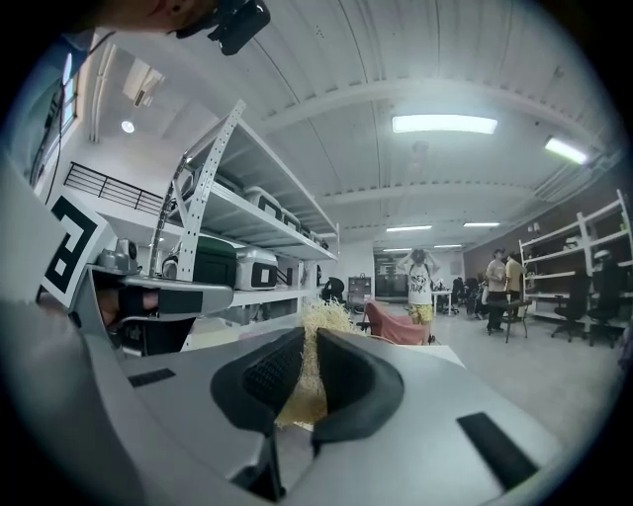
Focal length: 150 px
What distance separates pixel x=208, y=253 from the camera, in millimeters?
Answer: 556 millimeters
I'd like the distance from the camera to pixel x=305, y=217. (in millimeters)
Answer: 1774 millimeters
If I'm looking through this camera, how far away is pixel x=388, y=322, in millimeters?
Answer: 1498 millimeters
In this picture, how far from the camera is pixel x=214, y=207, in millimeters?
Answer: 610 millimeters
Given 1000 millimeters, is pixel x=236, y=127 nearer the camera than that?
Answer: Yes
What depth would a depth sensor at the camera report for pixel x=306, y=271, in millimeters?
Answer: 2352 millimeters
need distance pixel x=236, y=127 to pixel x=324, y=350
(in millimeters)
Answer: 954 millimeters
